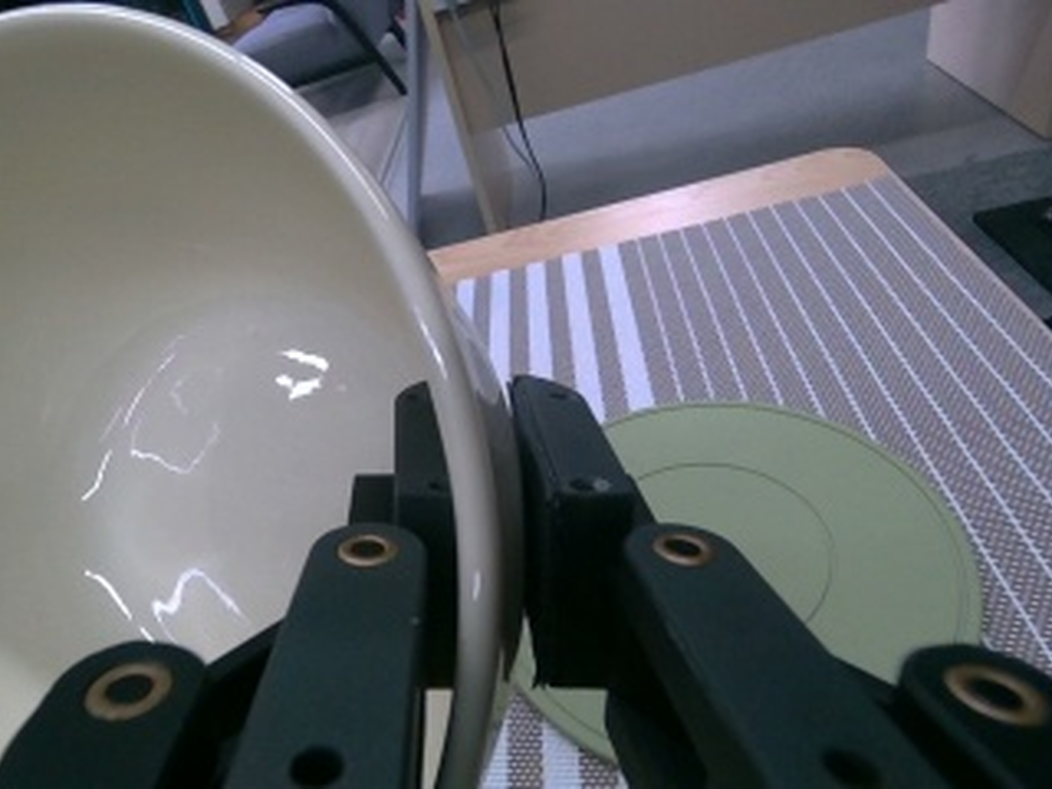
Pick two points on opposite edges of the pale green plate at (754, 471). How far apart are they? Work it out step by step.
True size ≈ 13.4 cm
Edges: (672, 408), (978, 640)
Apparent size = √((978 - 672)² + (640 - 408)²) = 384 px
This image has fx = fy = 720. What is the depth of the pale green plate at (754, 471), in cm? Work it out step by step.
Distance = focal length · true size / apparent size = 720 · 13.4 / 384 = 25.1 cm
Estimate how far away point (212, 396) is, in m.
0.17
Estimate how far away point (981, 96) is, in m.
1.65
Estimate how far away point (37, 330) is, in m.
0.17
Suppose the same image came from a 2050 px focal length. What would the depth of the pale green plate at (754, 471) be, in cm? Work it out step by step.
Distance = focal length · true size / apparent size = 2050 · 13.4 / 384 = 71.5 cm
